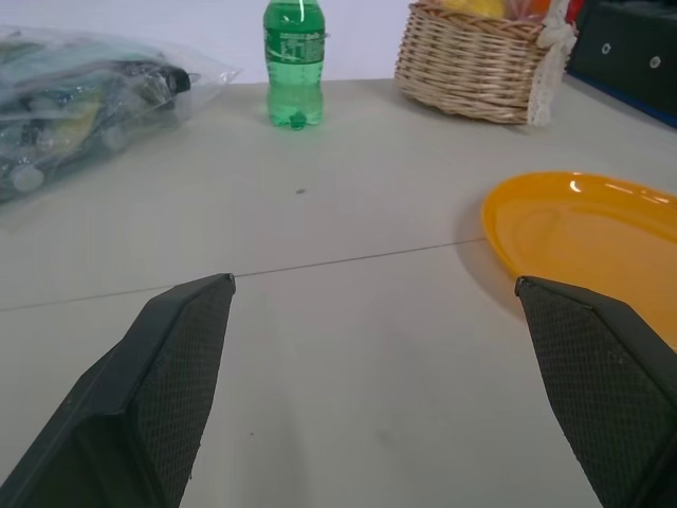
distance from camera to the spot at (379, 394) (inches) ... 8
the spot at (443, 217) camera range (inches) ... 13
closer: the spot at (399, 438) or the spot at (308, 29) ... spot at (399, 438)
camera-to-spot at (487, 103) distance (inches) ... 18
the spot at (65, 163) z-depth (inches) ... 13
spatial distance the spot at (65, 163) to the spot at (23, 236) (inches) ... 3
